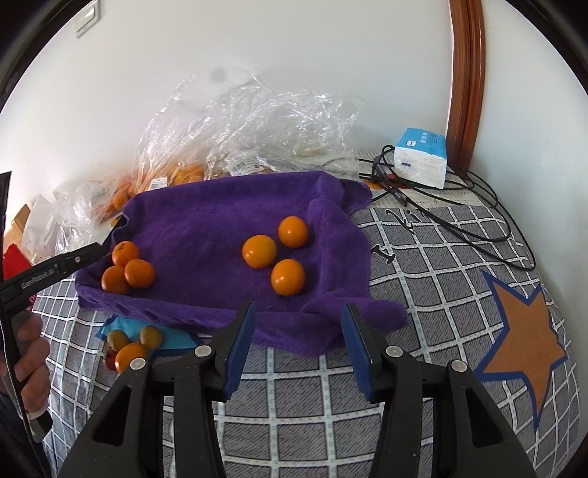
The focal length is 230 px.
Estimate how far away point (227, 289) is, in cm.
21.6
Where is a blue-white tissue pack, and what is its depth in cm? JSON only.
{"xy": [419, 153], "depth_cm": 28.8}
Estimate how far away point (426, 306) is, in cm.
18.0
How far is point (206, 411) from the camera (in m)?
0.048
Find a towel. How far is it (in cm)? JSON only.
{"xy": [193, 229], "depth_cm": 28.3}
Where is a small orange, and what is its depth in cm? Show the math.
Pixel: (293, 231)
Edges: (293, 216), (293, 248)
Size in pixels = 248 − 216 = 32 px
True size ≈ 3.4 cm
Depth = focal length × true size / size in pixels = 230 × 3.4 / 32 = 24.4 cm
